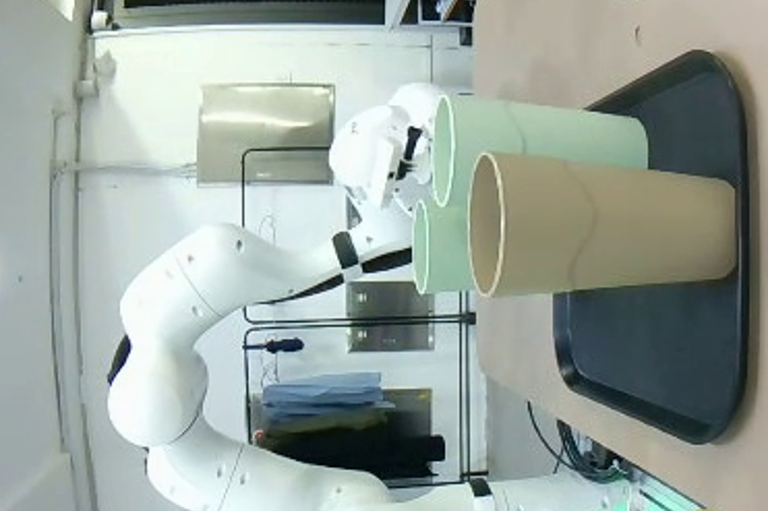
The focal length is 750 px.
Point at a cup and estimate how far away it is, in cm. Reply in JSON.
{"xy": [559, 224], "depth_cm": 40.3}
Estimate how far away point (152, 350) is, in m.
0.848
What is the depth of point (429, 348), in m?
4.534
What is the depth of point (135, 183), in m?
4.263
